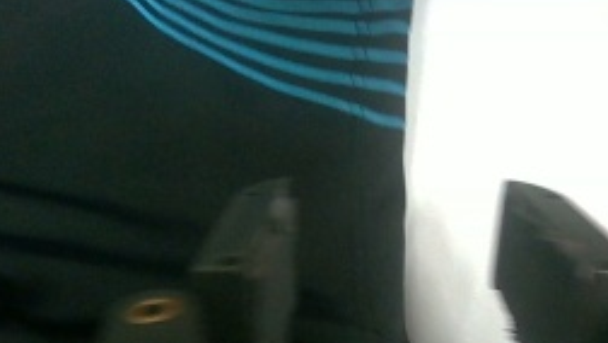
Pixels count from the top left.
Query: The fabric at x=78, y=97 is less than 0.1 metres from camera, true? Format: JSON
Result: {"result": false}
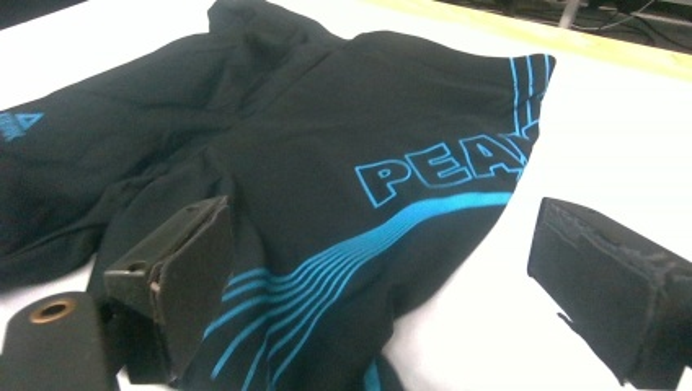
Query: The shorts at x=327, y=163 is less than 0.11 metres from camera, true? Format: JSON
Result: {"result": false}
